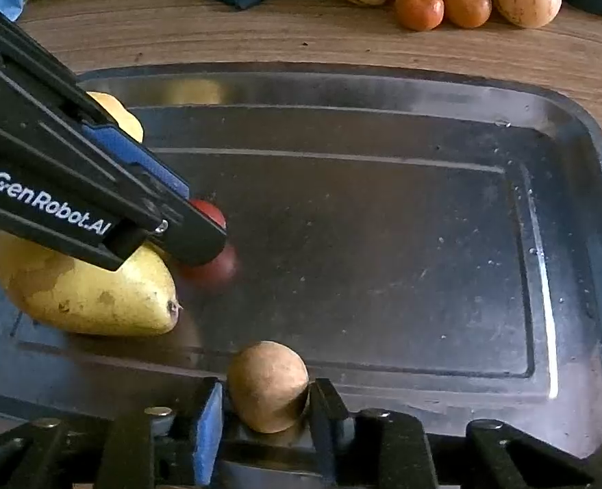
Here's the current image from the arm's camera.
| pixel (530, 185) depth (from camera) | 21.8 cm |
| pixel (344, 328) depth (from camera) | 18.5 cm |
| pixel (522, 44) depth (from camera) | 28.3 cm |
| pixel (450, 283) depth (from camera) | 19.3 cm |
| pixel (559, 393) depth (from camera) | 16.5 cm |
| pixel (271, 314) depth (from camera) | 18.9 cm |
